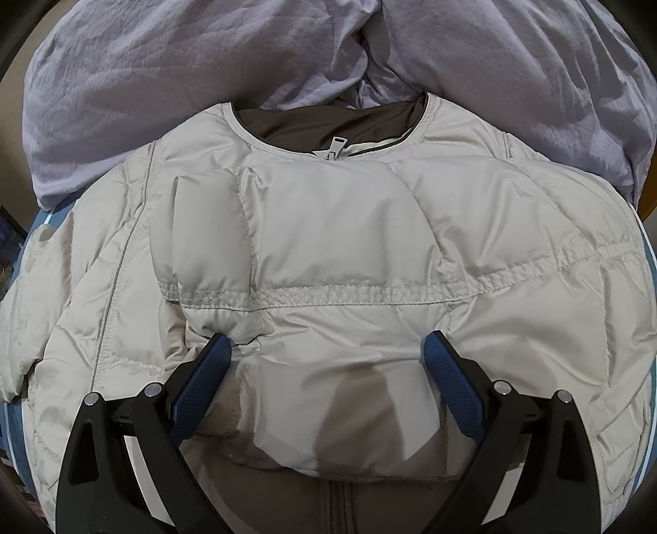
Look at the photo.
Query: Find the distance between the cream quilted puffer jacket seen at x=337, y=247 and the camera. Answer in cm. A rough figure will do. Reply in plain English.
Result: Around 10 cm.
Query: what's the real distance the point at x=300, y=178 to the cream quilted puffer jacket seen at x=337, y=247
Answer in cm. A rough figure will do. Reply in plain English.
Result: Close to 4 cm.
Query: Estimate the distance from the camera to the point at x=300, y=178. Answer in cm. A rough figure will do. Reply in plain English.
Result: 12 cm or so.
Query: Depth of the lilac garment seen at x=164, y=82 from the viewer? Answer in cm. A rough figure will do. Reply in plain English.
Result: Estimated at 16 cm.
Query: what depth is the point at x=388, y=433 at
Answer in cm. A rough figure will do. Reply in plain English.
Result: Its depth is about 8 cm.
